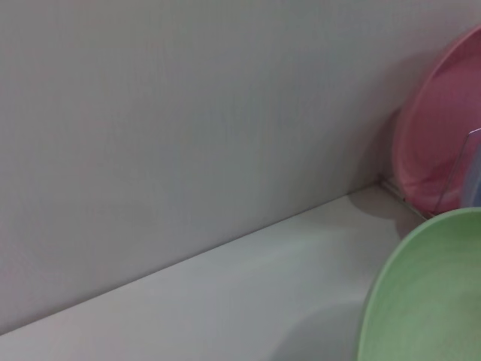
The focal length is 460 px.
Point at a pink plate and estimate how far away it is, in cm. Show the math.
Position in the image: (441, 112)
Edge pixels: (420, 209), (457, 41)
Size in the image = sqrt((457 - 420)^2 + (209 - 41)^2) = 172 px
Physical size ≈ 16.3 cm
Depth = focal length * physical size / size in the image = 460 * 16.3 / 172 = 43.6 cm
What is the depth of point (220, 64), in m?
0.336
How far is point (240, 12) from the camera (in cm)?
32.0
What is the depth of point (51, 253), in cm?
36.4
